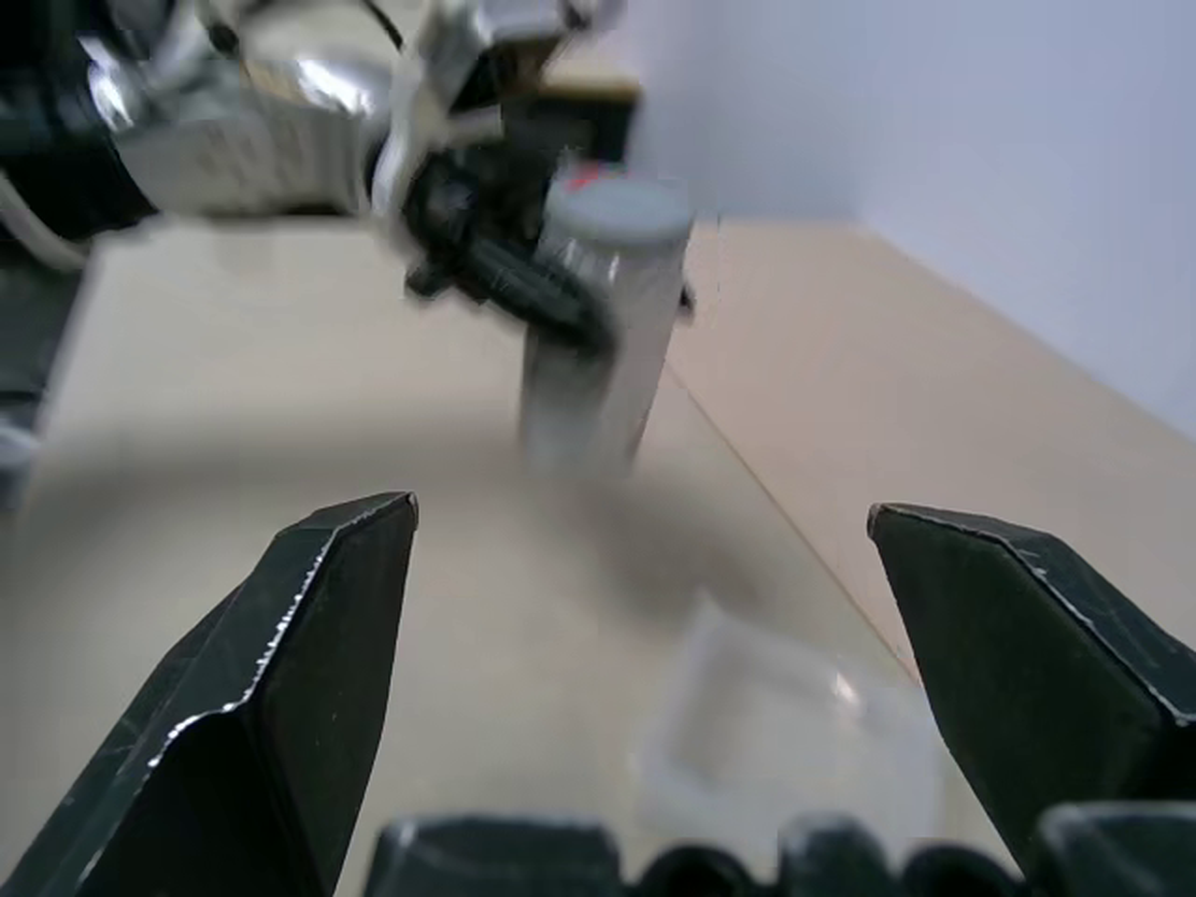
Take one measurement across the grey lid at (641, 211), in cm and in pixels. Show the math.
Physical size ≈ 5.0 cm
Opposite edges: (549, 195), (693, 221)
Size in pixels = √((693 - 549)² + (221 - 195)²) = 146 px
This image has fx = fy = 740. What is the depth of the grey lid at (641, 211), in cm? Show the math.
Depth = focal length · physical size / size in pixels = 740 · 5.0 / 146 = 25.3 cm
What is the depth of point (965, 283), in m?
0.736
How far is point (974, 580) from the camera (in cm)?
8.0
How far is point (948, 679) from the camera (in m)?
0.084
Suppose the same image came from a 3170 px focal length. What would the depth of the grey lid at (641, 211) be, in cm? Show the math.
Depth = focal length · physical size / size in pixels = 3170 · 5.0 / 146 = 108.6 cm
